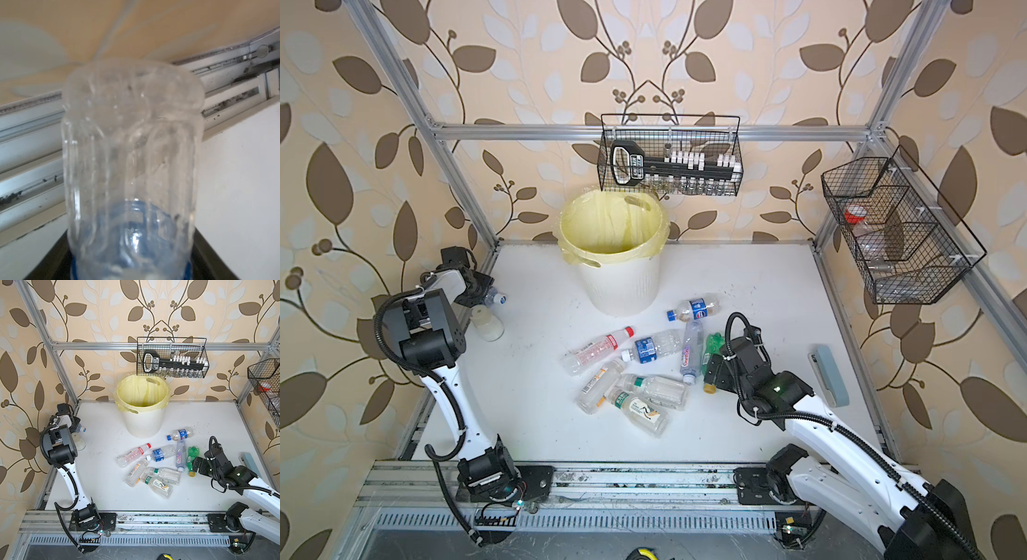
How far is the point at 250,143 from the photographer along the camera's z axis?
0.554 feet

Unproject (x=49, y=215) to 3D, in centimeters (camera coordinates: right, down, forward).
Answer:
(-5.9, 4.5, 9.7)

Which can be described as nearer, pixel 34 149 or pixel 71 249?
pixel 71 249

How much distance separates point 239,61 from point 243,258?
0.225 m

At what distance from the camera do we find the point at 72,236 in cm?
6.8

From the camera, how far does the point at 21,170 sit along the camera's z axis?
0.101 metres

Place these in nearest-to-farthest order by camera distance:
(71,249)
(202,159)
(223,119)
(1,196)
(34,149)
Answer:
(71,249), (1,196), (34,149), (202,159), (223,119)

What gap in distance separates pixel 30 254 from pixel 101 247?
0.199 ft

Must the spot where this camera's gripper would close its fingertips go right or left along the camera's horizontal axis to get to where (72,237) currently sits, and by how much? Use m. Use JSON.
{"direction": "left", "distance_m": 0.024}

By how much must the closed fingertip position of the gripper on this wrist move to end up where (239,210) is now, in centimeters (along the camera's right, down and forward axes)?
(11.1, 1.8, 7.7)

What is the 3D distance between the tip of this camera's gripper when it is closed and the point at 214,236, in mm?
108

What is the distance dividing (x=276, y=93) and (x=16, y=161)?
292mm

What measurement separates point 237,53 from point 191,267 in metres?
0.241

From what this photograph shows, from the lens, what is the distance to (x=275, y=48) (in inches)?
8.18

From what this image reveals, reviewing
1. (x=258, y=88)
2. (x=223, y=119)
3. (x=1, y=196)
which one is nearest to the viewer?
(x=1, y=196)

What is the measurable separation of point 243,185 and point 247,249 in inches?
2.89

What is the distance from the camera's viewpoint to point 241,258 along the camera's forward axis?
0.178m

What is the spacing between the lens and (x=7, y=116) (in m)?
0.105

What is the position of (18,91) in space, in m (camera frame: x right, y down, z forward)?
(-0.078, -0.029, 0.097)

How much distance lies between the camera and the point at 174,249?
68 mm

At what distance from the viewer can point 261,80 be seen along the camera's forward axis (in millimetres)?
198

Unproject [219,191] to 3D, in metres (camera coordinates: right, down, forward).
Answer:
(0.076, 0.047, 0.155)

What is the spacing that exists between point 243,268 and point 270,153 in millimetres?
125

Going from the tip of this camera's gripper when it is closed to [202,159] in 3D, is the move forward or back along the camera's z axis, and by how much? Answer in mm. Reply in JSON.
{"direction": "forward", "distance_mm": 48}

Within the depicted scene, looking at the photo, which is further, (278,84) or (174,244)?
(278,84)

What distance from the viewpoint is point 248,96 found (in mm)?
190

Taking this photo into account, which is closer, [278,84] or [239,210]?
[239,210]
